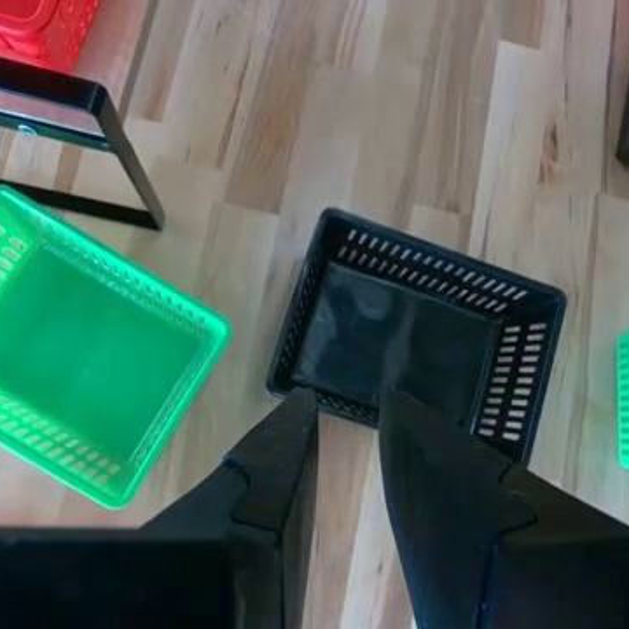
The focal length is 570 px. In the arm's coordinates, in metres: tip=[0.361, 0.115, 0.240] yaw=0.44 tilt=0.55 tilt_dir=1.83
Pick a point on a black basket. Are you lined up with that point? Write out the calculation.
Black basket: at (416, 332)
Spot straight below the gripper: (280, 426)
Offset right in the image ≈ 0.091 m
Offset up in the image ≈ 0.061 m
Image right, in the arm's axes = (cos(yaw), sin(yaw)) = (cos(0.44), sin(0.44)) = (0.905, 0.426)
Image up, in the arm's axes = (-sin(yaw), cos(yaw)) = (-0.426, 0.905)
Move = offset right × image right + offset up × image up = 0.091 × (0.905, 0.426) + 0.061 × (-0.426, 0.905) = (0.056, 0.094) m
New position = tip + move = (0.361, 0.115) + (0.056, 0.094) = (0.417, 0.209) m
Distance to move = √(0.056² + 0.094²) = 0.109 m
Lined up (within 0.02 m)? 0.109 ≥ 0.02, so no
